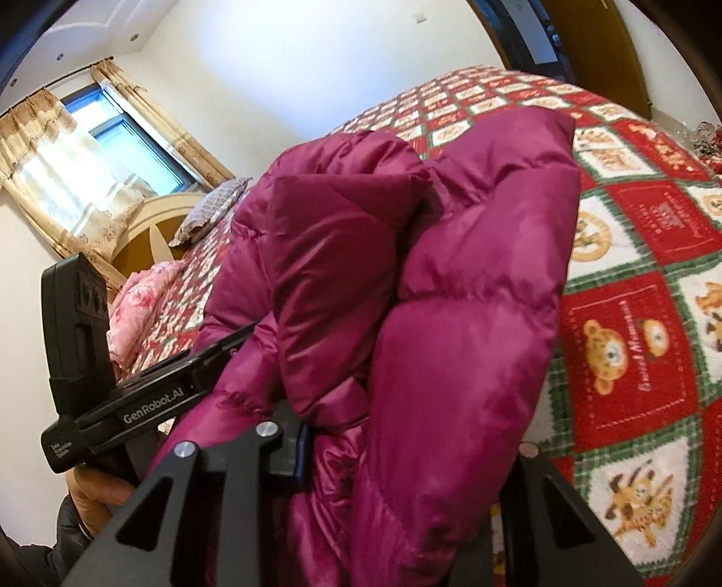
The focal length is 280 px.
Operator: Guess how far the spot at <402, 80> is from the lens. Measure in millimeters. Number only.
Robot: 1530
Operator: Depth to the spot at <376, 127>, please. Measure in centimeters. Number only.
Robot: 70.4
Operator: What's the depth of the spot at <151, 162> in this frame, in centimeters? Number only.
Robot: 148.2
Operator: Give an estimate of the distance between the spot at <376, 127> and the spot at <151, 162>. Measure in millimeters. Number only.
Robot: 1884
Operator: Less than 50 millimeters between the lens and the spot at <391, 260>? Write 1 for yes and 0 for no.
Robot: 0
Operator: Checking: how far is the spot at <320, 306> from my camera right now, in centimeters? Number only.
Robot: 8.6
